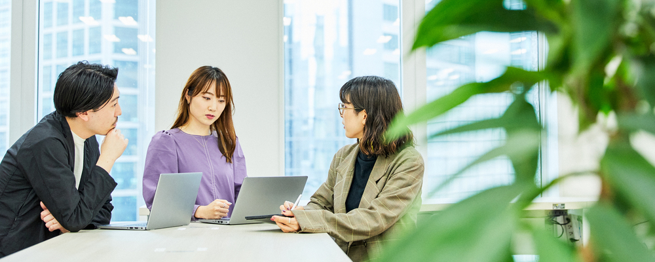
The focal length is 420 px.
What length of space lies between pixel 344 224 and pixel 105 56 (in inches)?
94.7

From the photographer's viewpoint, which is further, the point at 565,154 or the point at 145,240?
the point at 145,240

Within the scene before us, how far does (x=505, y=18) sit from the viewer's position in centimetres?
21

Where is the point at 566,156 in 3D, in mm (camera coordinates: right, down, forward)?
(134, 14, 233)

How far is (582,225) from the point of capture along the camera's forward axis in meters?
0.20

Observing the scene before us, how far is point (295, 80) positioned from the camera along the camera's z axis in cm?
349

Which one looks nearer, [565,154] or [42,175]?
[565,154]

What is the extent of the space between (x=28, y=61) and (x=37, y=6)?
15.6 inches

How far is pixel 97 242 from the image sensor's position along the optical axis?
1.34 meters

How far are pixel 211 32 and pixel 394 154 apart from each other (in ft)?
6.91

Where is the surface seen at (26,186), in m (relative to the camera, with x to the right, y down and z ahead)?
(-1.08, 0.20, 1.49)

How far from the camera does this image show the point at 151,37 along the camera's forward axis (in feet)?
10.6

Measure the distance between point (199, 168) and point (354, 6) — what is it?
2.23m

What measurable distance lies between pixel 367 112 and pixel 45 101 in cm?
239

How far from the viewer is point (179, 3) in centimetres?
324

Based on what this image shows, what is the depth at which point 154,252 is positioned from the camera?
3.99 ft

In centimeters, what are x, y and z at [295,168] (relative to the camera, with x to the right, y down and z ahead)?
(-27, 32, 348)

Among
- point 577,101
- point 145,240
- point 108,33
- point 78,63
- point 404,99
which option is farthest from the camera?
point 404,99

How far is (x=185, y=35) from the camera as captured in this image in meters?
3.23

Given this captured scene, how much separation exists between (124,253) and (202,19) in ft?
7.95

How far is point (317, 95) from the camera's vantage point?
3531 mm

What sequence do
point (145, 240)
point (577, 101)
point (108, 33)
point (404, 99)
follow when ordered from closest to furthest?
point (577, 101)
point (145, 240)
point (108, 33)
point (404, 99)

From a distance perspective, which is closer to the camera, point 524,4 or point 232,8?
point 524,4
